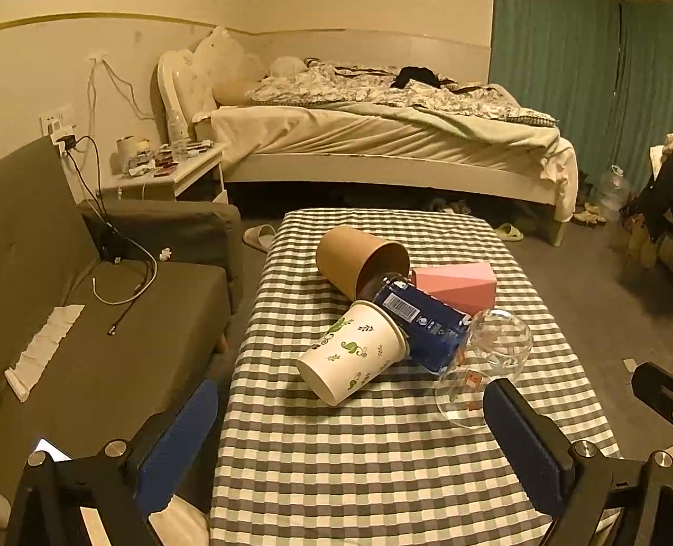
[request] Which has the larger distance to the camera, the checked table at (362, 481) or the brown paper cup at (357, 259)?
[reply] The brown paper cup.
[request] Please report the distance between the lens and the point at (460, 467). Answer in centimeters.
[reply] 22.4 centimeters.
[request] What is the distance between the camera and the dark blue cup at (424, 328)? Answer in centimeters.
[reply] 28.5 centimeters.
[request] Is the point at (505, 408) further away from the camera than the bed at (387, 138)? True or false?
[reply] False.
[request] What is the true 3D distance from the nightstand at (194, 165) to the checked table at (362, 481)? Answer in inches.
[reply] 45.4 inches.
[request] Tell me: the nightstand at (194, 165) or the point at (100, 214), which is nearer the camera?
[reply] The point at (100, 214).
